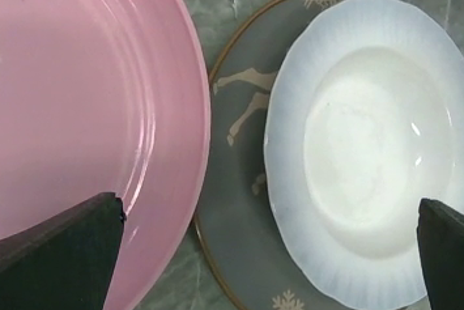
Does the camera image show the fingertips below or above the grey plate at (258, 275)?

Above.

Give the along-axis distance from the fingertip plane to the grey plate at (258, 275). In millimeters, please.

43 millimeters.

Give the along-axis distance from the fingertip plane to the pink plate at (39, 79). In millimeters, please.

67 millimeters.

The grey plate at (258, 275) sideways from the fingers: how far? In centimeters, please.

Left 1.2 centimeters.

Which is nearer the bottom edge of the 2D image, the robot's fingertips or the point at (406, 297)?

The point at (406, 297).

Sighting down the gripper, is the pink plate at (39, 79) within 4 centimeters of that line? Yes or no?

No.

